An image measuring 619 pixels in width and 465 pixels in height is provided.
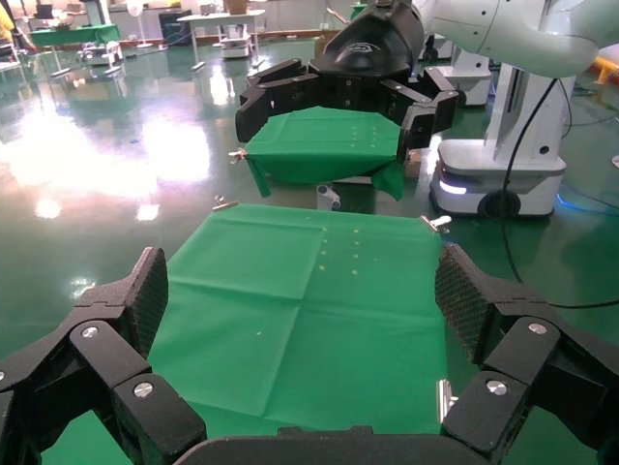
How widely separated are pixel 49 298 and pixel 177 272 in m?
1.131

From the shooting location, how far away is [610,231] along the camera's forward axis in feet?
6.752

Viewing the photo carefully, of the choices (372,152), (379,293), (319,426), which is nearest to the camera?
(319,426)

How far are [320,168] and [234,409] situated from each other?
1.012 m

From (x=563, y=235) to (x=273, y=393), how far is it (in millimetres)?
1841

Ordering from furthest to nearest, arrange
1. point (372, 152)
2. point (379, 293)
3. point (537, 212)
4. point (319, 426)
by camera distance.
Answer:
point (537, 212) → point (372, 152) → point (379, 293) → point (319, 426)

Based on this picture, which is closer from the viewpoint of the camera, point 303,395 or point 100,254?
point 303,395

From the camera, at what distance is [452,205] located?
2.208 m

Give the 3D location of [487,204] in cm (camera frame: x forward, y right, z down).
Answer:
(216.0, 87.7, -13.6)

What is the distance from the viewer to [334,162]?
4.845 ft

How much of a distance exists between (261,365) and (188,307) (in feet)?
0.652

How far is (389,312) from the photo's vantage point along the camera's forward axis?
0.809 m

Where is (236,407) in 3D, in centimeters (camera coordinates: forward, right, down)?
(62.3, -11.1, 26.3)

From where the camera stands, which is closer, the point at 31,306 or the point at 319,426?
the point at 319,426

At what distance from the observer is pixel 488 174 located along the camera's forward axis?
208.8 centimetres

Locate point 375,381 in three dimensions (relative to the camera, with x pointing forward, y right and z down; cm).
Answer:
(67.8, 10.4, 23.7)

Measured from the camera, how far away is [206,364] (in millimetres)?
683

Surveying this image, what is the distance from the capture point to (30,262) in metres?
1.848

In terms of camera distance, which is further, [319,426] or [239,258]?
[239,258]

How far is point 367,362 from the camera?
709 mm

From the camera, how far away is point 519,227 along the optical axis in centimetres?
207.3

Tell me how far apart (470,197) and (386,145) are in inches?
32.23

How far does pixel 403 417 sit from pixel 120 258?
1644mm
